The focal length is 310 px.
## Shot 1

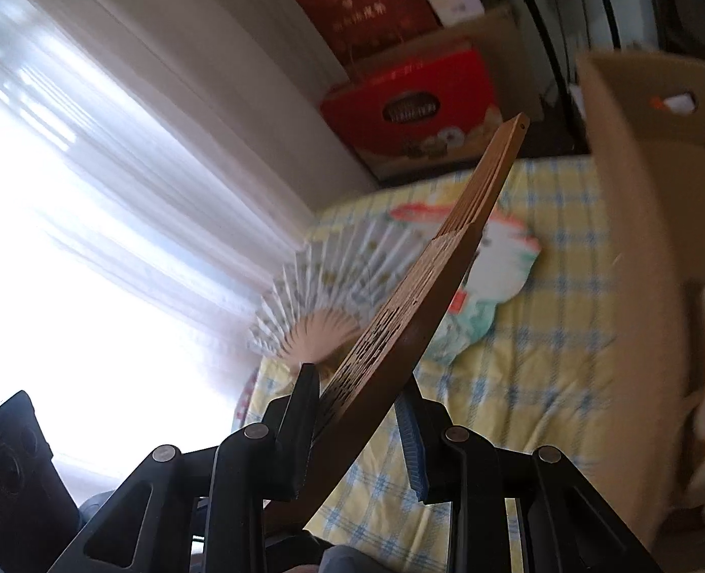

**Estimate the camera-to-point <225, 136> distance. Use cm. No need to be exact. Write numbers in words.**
Thirty-four centimetres.

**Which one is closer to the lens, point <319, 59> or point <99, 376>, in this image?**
Point <99, 376>.

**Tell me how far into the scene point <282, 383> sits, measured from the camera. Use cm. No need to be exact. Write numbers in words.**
Thirty-four centimetres.

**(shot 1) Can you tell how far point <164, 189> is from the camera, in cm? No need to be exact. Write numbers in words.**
Thirty-four centimetres.

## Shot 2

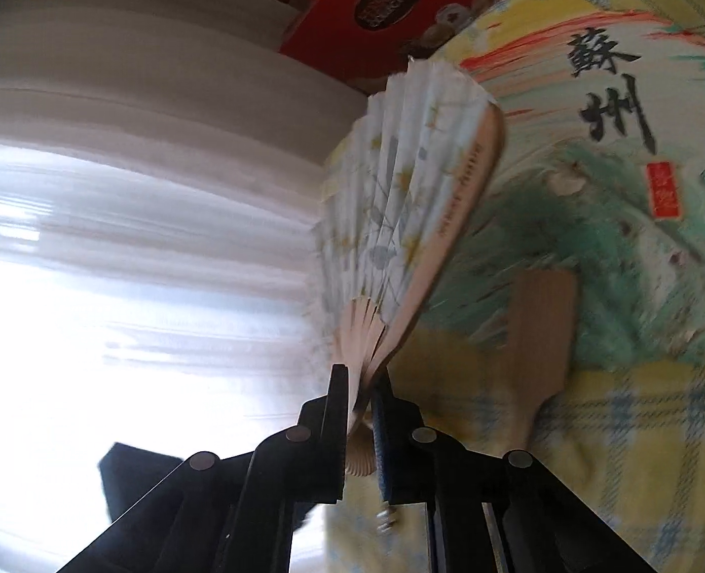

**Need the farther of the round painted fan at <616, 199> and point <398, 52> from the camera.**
Point <398, 52>.

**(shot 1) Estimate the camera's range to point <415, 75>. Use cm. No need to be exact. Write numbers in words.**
Forty-five centimetres.

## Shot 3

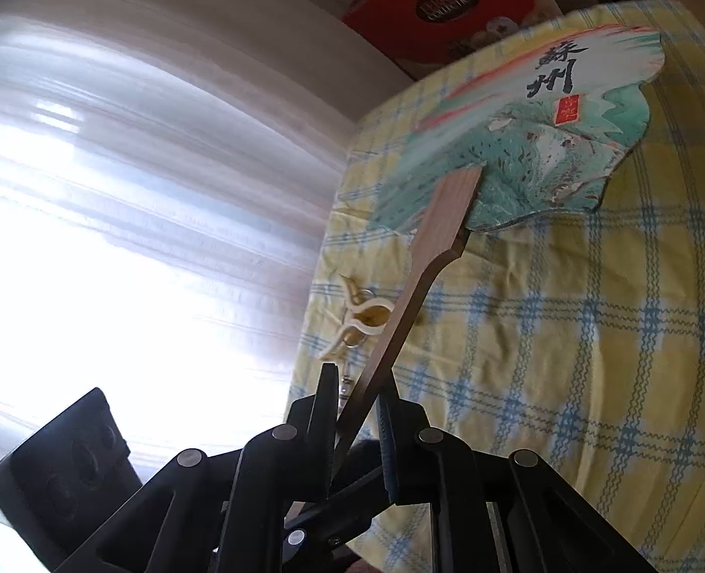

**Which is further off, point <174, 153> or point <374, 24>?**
Point <374, 24>.

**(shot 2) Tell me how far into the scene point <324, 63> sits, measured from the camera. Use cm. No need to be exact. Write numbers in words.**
Forty-one centimetres.

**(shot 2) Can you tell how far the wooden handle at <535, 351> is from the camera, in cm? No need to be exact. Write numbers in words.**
Nine centimetres.

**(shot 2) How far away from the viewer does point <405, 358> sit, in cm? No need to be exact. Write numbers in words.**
Sixteen centimetres.

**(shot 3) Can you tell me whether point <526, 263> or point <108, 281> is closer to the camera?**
Point <526, 263>.

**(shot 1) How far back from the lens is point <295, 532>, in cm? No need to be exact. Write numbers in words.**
Eight centimetres.

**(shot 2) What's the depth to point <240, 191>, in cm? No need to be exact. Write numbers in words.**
Twenty-seven centimetres.

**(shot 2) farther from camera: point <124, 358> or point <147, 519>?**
Point <124, 358>.

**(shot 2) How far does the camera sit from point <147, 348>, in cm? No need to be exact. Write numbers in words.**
Thirty centimetres.

